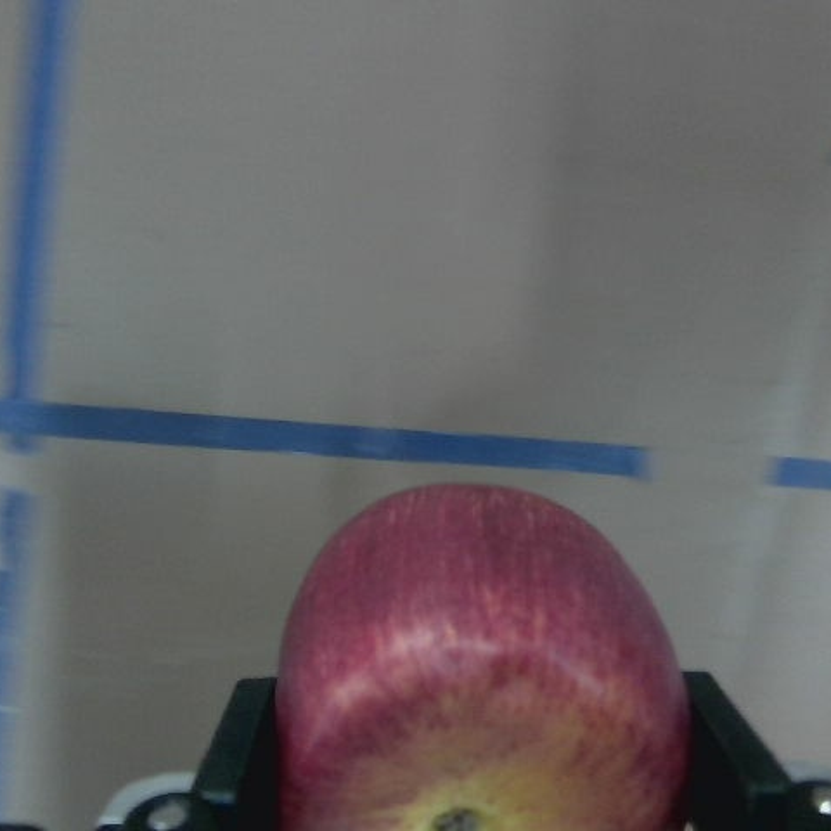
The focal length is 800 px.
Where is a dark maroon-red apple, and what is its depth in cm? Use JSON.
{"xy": [478, 679], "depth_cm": 12.7}
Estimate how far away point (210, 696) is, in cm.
25.7
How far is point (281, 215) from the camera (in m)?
0.234
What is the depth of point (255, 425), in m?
0.244
